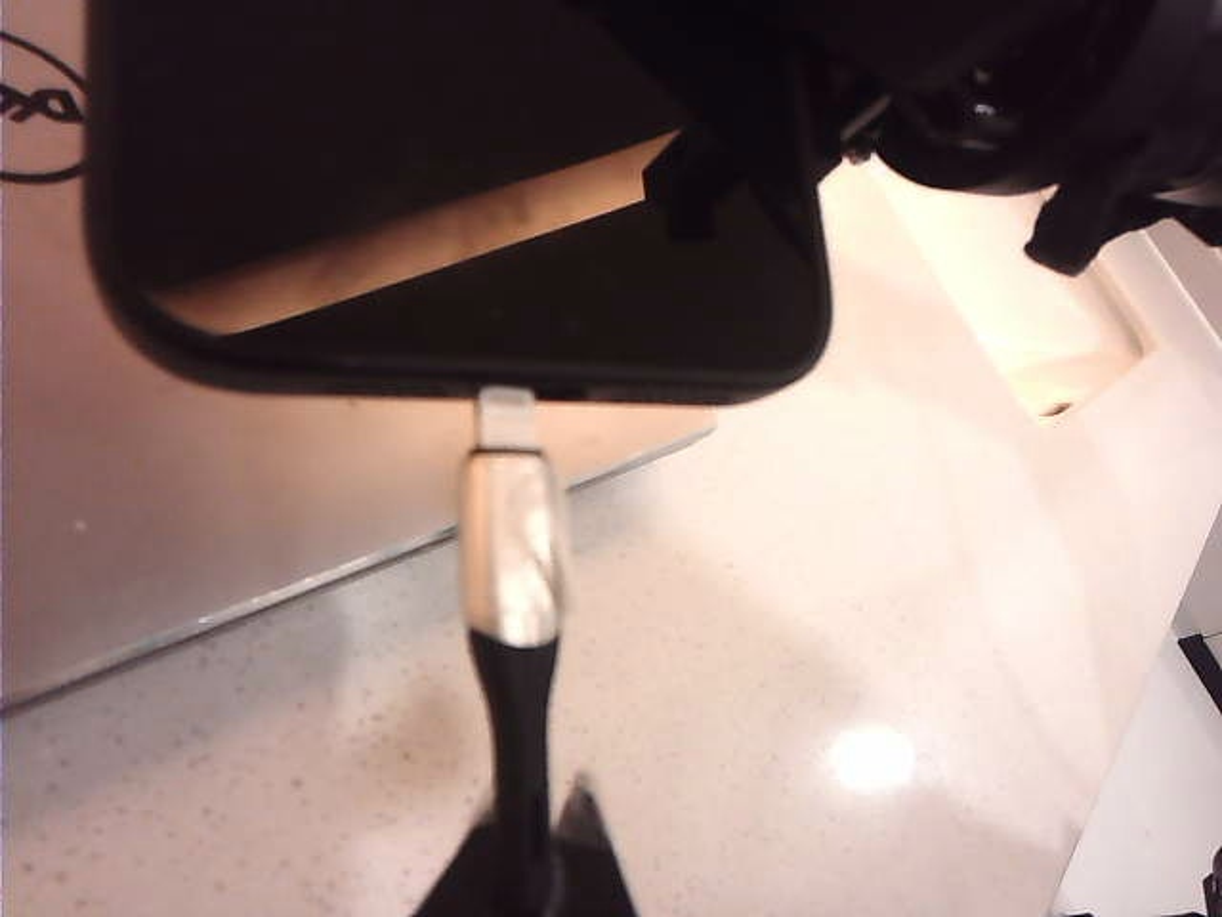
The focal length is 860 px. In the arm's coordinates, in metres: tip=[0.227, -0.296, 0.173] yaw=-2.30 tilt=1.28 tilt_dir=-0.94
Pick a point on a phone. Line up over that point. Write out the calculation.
Phone: pixel (457, 190)
Spot straight below the gripper: below the picture
Error right in the picture ≈ -0.037 m
Error up in the picture ≈ 0.042 m
Picture right, in the arm's axes = (cos(yaw), sin(yaw)) = (cos(-2.30), sin(-2.30)) = (-0.666, -0.746)
Picture up, in the arm's axes = (-sin(yaw), cos(yaw)) = (0.746, -0.666)
Move = error right × picture right + error up × picture up = -0.037 × (-0.666, -0.746) + 0.042 × (0.746, -0.666) = (0.056, 0.000) m
Target = tip + move = (0.227, -0.296) + (0.056, 0.000) = (0.283, -0.296) m
Distance to move = √(0.056² + 0.000²) = 0.056 m
Lined up before moving (within 0.02 m)? 0.056 ≥ 0.02, so no
